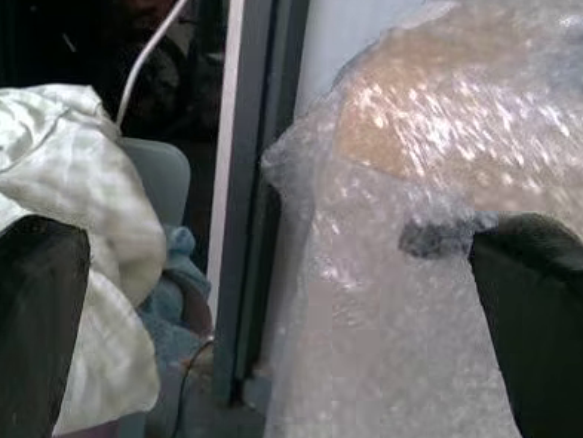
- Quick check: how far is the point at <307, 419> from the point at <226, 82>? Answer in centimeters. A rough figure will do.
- 74cm
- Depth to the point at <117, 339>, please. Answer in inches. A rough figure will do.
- 14in
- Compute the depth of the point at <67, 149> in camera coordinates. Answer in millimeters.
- 463mm
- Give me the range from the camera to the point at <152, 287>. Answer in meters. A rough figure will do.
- 0.43m
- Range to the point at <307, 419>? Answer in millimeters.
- 297mm
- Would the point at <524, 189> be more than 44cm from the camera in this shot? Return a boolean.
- false
